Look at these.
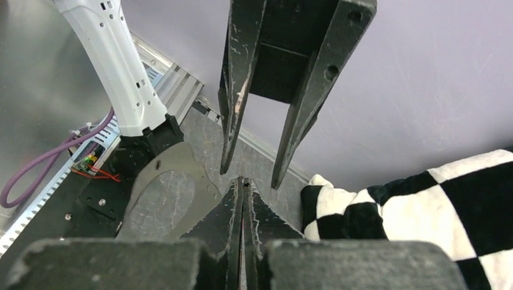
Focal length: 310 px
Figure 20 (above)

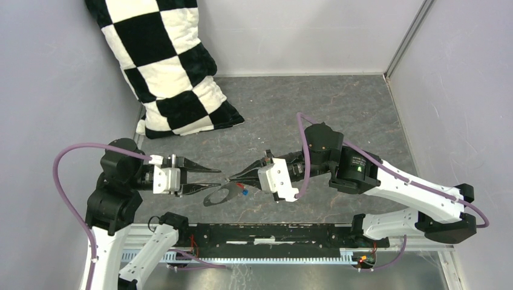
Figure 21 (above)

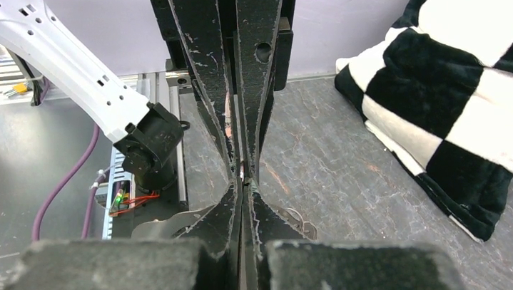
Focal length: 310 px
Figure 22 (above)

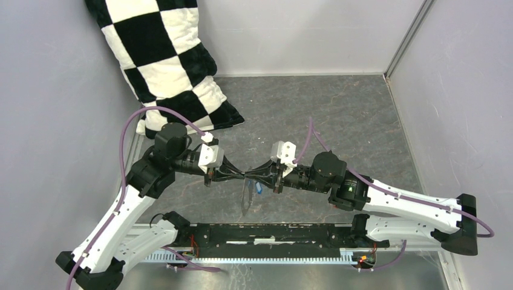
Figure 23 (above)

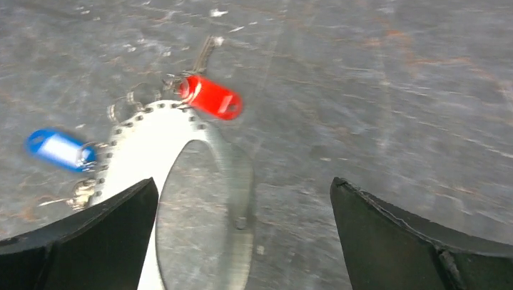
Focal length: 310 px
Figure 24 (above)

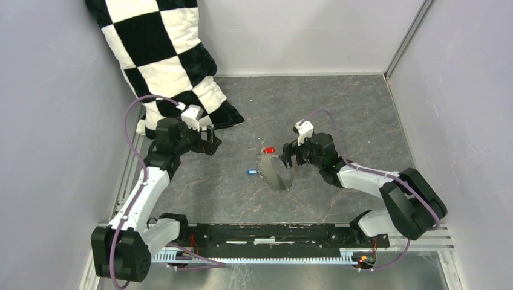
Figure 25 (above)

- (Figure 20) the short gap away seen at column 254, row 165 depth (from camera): 75.3 cm
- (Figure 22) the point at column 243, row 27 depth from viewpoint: 13.7 cm
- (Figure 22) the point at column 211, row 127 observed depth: 19.3 cm
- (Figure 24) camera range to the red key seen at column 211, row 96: 23.0 cm
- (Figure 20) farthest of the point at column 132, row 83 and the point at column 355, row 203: the point at column 355, row 203
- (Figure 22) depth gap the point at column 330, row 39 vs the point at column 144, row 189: 26.8 cm
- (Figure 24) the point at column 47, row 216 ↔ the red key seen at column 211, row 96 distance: 15.4 cm
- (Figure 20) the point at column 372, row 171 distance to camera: 86.1 cm
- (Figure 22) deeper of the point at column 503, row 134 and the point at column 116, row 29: the point at column 116, row 29
